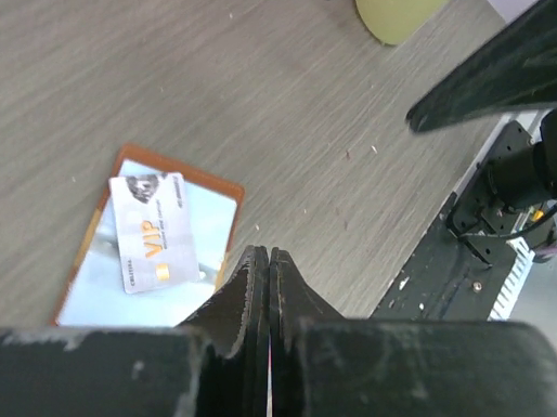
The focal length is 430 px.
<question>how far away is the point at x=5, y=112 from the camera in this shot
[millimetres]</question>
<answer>Roughly 303 millimetres.</answer>
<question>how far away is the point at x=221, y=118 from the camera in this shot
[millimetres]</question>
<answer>Roughly 373 millimetres.</answer>
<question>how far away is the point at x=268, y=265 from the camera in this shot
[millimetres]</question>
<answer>Roughly 118 millimetres.</answer>
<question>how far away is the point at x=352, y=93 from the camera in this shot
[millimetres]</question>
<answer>Roughly 444 millimetres.</answer>
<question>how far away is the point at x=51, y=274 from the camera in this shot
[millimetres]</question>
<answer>Roughly 287 millimetres.</answer>
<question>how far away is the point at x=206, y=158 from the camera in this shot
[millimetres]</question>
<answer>Roughly 357 millimetres.</answer>
